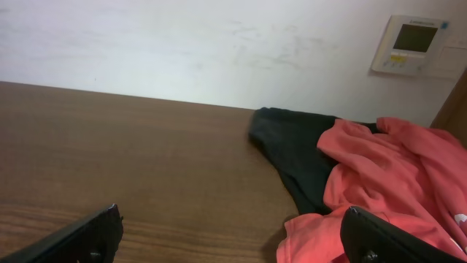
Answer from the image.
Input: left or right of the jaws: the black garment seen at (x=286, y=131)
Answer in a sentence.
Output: Aligning the TCP with the black garment seen at (x=286, y=131) requires a shift to the right.
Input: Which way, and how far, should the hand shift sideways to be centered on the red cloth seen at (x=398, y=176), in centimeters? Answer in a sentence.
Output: Measured sideways from the fingers, the position of the red cloth is 23.8 centimetres to the right.
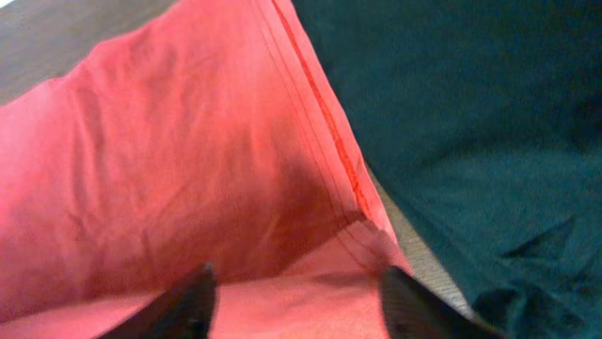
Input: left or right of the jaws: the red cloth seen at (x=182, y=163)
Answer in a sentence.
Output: Aligning the TCP with the red cloth requires a shift to the left.
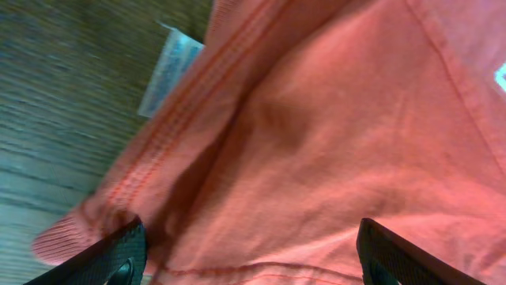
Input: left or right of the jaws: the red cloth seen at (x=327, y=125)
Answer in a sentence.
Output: Aligning the TCP with the red cloth requires a shift to the right.
